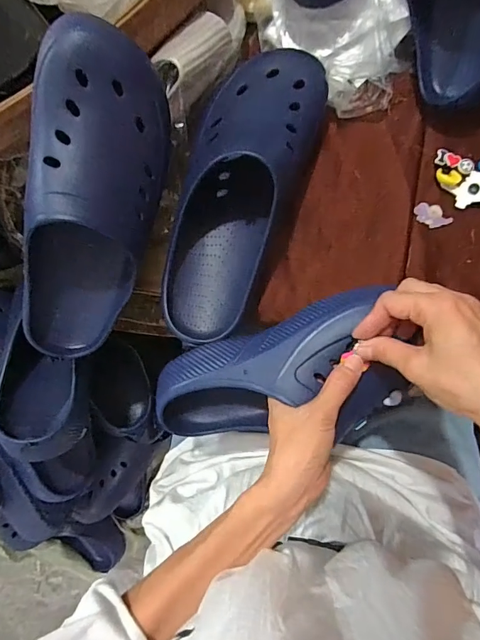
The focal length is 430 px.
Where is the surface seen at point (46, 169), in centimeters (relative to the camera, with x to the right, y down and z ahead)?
(-15.4, -12.0, 34.1)

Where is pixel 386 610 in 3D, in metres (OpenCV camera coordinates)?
(0.089, 0.176, 0.260)

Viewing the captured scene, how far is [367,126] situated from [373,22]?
0.096 m

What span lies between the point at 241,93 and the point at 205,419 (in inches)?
12.77

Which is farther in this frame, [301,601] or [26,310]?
[26,310]

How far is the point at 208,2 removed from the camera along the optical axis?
43.0 centimetres

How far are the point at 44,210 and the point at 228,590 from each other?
306 mm

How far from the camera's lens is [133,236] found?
0.382m

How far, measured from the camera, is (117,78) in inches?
13.36

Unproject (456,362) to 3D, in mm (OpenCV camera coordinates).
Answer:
(139, 27, 276)

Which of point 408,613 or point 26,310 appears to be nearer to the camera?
point 408,613

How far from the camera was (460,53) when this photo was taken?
415 millimetres

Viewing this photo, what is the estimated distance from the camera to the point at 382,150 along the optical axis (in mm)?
460

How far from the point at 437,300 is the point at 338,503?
241 mm

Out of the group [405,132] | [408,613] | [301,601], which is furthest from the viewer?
[405,132]

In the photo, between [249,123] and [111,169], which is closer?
[111,169]

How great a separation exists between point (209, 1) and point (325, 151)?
188 mm

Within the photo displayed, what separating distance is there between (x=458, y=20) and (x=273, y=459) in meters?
0.437

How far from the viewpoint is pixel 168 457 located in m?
0.577

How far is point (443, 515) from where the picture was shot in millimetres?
493

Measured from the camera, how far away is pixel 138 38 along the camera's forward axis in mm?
388

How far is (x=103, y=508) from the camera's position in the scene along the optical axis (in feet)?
2.562

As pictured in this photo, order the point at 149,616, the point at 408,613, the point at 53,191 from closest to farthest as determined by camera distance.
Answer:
the point at 408,613
the point at 149,616
the point at 53,191
